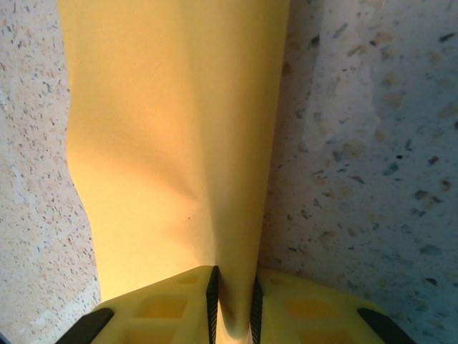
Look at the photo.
jaw alignment to the yellow paper at x=174, y=78: Left: 17 millimeters and up: 62 millimeters.
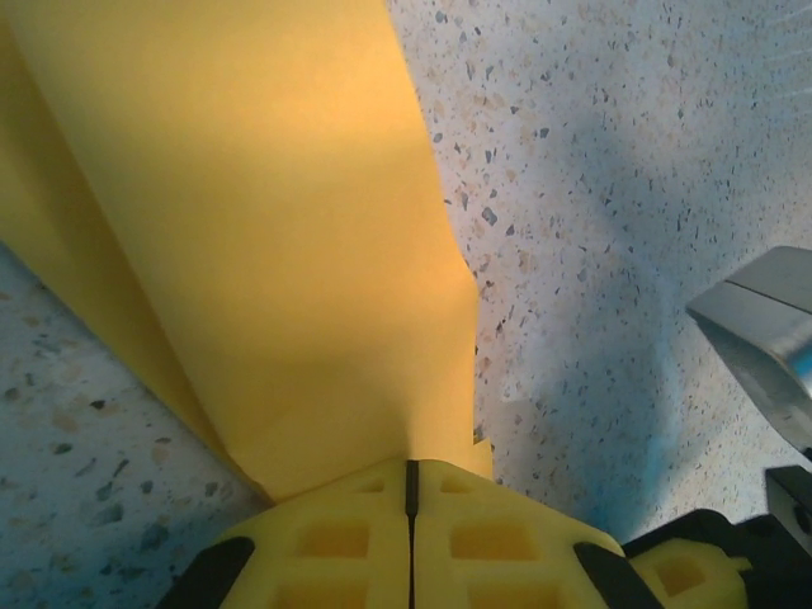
jaw alignment to the orange-yellow paper sheet at x=221, y=183: Left: 26 millimeters and up: 57 millimeters.
